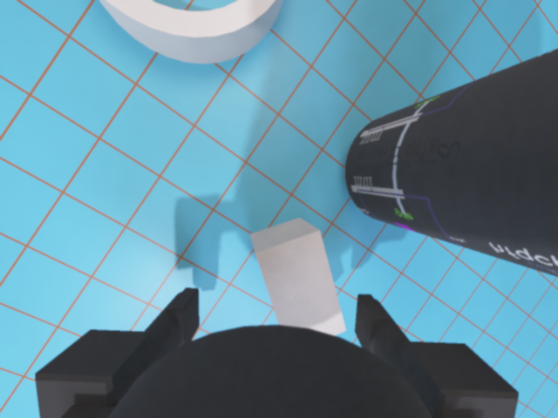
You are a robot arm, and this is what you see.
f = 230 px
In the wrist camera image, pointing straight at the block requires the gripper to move up.
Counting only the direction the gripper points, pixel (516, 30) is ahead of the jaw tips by 6.0 centimetres.
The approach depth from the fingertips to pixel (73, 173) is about 0.6 centimetres.
